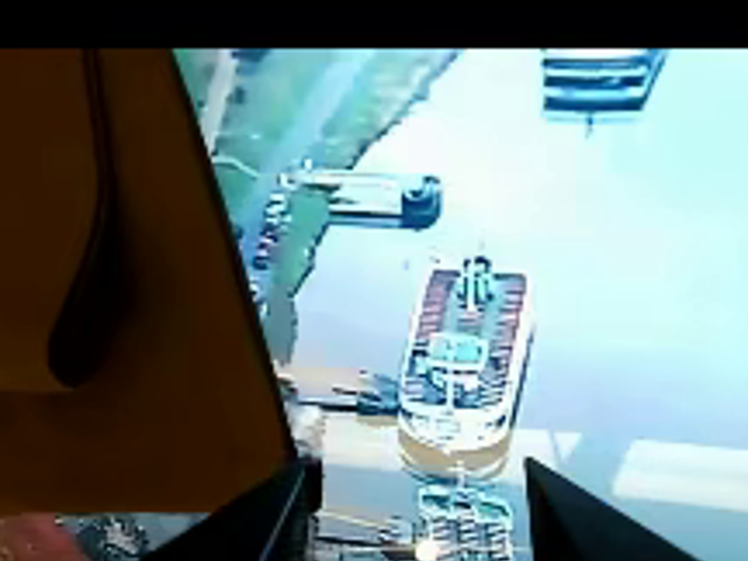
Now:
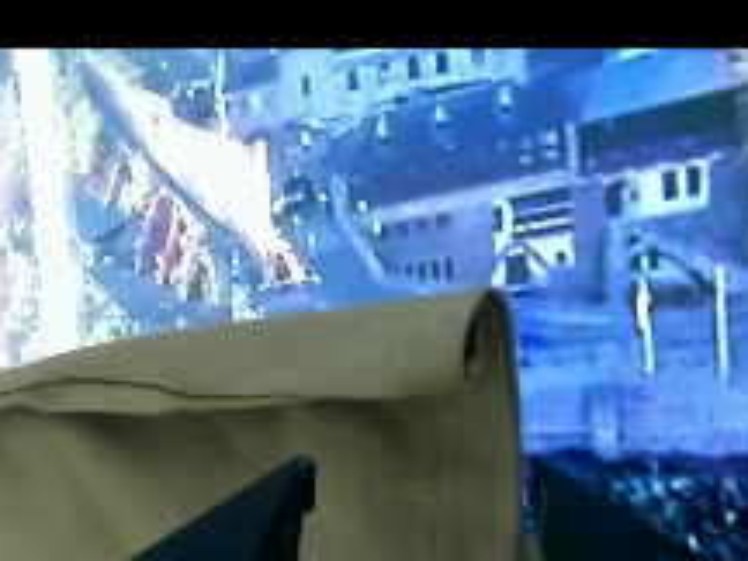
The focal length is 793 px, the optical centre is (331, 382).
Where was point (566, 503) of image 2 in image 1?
on the gripper
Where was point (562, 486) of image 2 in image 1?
on the gripper
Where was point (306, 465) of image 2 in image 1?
on the gripper
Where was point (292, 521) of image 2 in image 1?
on the gripper
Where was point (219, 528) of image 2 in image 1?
on the gripper
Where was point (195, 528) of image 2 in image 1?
on the gripper
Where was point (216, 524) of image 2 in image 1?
on the gripper
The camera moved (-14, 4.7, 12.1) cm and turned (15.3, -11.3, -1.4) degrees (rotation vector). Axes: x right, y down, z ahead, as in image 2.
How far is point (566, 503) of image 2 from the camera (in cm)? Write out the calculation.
Match in image 1: it moves with the camera, so can't triangulate
Depth by eye ≈ 13.9 cm
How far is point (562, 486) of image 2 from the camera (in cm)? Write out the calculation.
Match in image 1: it moves with the camera, so can't triangulate
Depth by eye ≈ 14.7 cm
